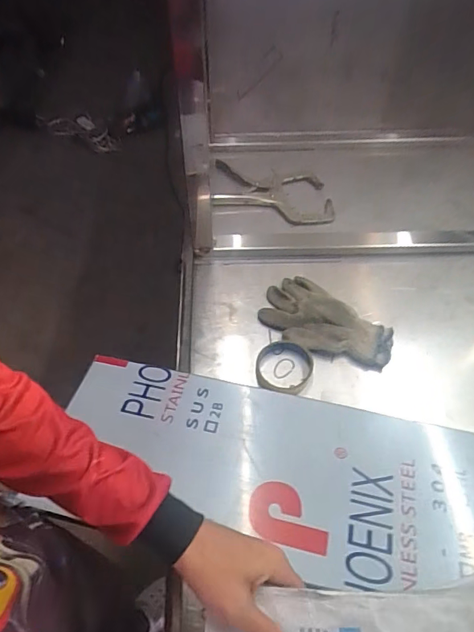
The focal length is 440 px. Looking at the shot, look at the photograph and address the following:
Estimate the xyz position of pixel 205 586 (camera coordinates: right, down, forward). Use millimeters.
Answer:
(-25, 214, 346)

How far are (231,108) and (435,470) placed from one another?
0.906m

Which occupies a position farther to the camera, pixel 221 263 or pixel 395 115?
pixel 395 115

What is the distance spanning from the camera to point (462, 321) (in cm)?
70.3

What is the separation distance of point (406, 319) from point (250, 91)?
2.123ft

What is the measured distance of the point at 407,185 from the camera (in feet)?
2.935

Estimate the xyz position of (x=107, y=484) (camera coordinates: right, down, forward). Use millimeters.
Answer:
(-106, 139, 360)

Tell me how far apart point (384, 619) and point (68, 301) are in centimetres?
213.9

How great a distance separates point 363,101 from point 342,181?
0.692 feet

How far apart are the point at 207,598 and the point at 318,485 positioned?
0.214 m

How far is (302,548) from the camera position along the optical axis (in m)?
0.477

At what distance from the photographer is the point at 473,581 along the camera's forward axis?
1.178 ft

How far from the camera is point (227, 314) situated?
0.704 m

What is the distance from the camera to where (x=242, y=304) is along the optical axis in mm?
715

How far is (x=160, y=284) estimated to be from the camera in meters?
2.048

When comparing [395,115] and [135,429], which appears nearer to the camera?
[135,429]

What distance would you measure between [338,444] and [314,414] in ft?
0.163

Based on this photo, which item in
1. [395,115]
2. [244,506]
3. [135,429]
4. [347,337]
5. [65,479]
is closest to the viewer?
[65,479]

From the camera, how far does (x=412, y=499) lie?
20.05 inches

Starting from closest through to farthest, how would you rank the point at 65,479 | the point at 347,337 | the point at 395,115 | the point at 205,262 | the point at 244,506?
the point at 65,479
the point at 244,506
the point at 347,337
the point at 205,262
the point at 395,115

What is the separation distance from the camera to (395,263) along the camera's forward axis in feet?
2.569

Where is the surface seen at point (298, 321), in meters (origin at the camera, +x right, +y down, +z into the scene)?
(0.095, 0.008, 0.677)

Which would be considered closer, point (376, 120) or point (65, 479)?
point (65, 479)
